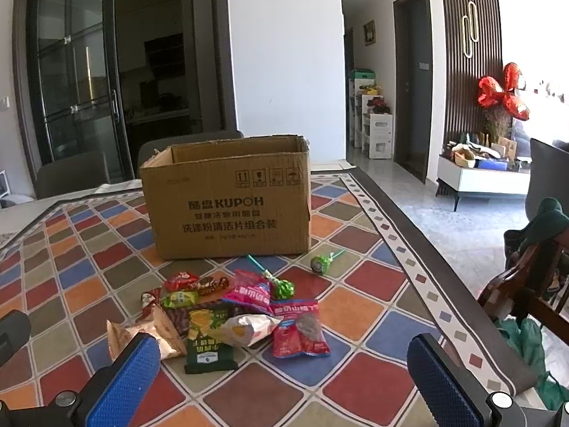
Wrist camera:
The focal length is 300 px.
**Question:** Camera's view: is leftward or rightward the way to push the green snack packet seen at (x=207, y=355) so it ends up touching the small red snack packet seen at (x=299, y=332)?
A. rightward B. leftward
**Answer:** A. rightward

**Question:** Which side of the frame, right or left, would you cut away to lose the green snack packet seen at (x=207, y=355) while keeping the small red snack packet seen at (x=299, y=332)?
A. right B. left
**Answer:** B. left

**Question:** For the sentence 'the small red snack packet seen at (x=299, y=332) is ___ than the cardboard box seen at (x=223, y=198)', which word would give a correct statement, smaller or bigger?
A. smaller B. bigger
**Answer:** A. smaller

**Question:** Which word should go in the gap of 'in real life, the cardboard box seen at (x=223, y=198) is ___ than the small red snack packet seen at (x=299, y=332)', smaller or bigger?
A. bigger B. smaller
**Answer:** A. bigger

